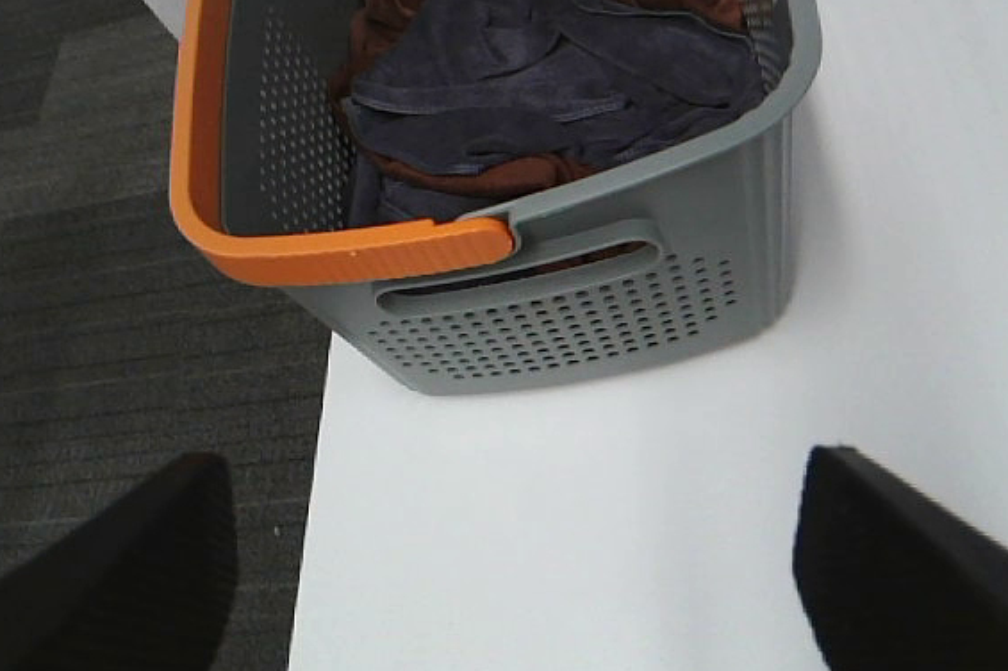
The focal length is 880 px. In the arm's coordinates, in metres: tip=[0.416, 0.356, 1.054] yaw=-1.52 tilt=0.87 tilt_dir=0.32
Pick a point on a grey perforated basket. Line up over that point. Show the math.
Grey perforated basket: pixel (571, 304)
Going straight down, the gripper lands at: (702, 663)
Error right in the picture ≈ -0.037 m
Error up in the picture ≈ 0.138 m
Picture right, in the arm's axes = (cos(yaw), sin(yaw)) = (cos(-1.52), sin(-1.52)) = (0.051, -0.999)
Picture up, in the arm's axes = (-sin(yaw), cos(yaw)) = (0.999, 0.051)
Move = error right * picture right + error up * picture up = -0.037 * (0.051, -0.999) + 0.138 * (0.999, 0.051) = (0.136, 0.044) m
Target = tip + move = (0.416, 0.356) + (0.136, 0.044) = (0.552, 0.400) m
Length of the move = sqrt(0.136^2 + 0.044^2) = 0.143 m
Already lined up (within 0.02 m)? 0.143 >= 0.02, so no
